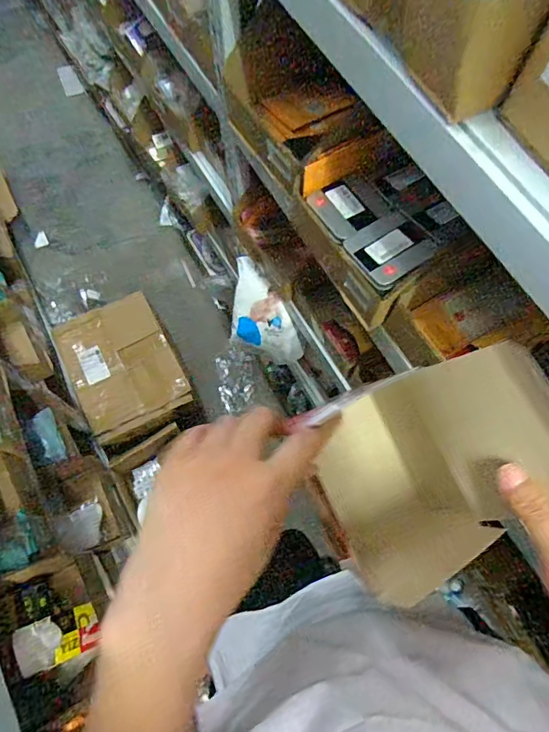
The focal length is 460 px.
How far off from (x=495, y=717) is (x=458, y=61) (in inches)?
17.33

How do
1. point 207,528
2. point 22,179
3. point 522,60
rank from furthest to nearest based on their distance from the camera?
point 22,179 > point 522,60 > point 207,528

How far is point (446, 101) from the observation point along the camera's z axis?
341mm

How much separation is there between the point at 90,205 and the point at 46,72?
0.621 m

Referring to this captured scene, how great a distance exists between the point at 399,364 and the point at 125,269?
1.986 meters

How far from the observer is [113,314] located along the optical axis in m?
1.618

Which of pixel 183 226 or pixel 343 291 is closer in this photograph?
pixel 343 291

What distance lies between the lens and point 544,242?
31.8 cm

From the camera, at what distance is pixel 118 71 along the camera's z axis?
1.527 meters

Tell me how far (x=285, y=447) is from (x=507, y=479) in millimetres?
151

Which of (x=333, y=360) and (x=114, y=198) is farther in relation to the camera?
(x=114, y=198)

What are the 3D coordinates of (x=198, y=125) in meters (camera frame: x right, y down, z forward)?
(-0.174, -0.551, 1.057)

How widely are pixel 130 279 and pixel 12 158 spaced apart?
700 millimetres

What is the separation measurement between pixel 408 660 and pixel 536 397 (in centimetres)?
22.9

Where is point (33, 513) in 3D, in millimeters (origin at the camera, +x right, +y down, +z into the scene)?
(-400, 244, 763)

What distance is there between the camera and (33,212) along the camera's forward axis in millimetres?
2022

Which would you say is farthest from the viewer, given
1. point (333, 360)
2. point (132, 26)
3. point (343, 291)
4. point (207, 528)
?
point (132, 26)

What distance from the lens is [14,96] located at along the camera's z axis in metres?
2.111

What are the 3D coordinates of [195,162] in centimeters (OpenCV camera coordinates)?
(-19.1, -49.2, 111.1)

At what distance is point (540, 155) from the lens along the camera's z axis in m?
0.330

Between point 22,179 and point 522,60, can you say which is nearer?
point 522,60

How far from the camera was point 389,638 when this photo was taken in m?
0.386

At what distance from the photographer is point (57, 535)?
30.81 inches
